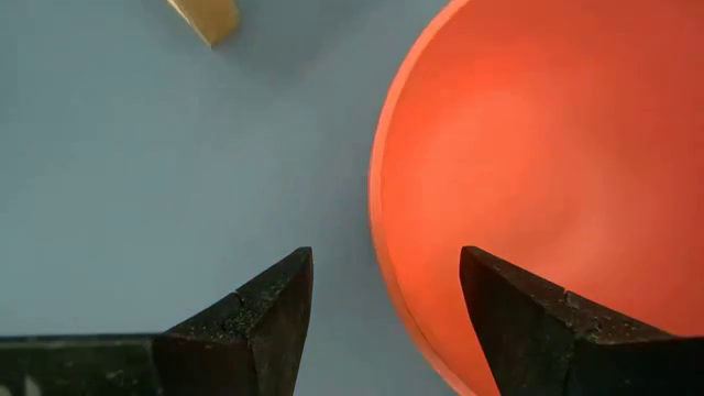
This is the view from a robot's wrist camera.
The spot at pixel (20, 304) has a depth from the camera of 16.1 cm.
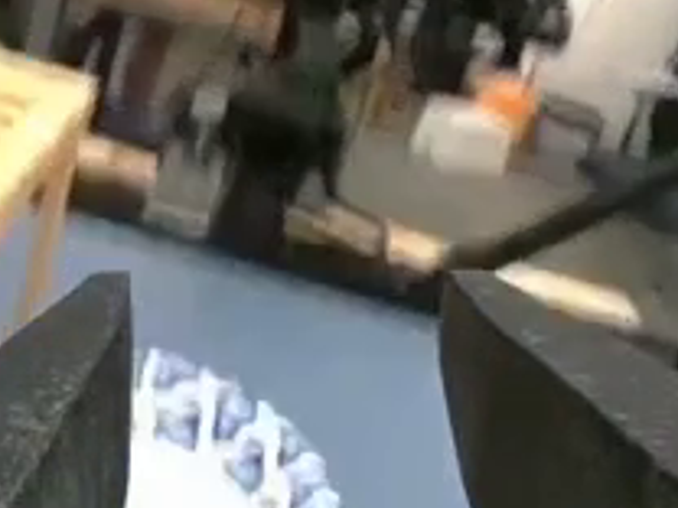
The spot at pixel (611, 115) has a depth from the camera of 438.7 cm.
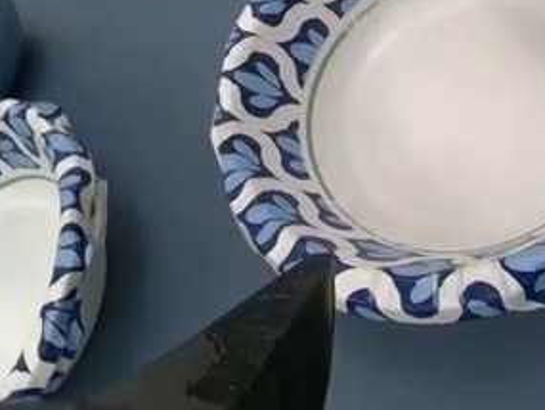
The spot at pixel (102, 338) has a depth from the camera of 30.9 cm.
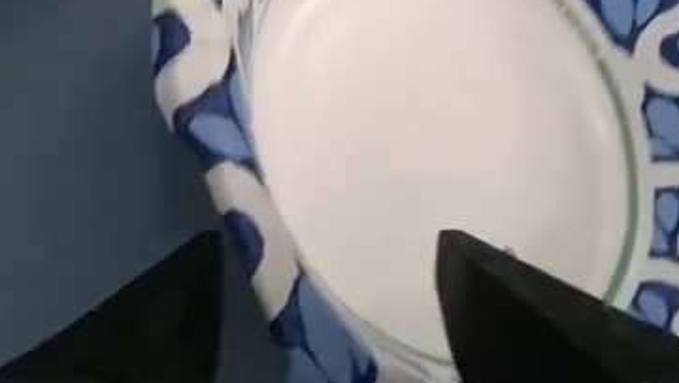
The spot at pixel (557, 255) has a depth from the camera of 19.9 cm.
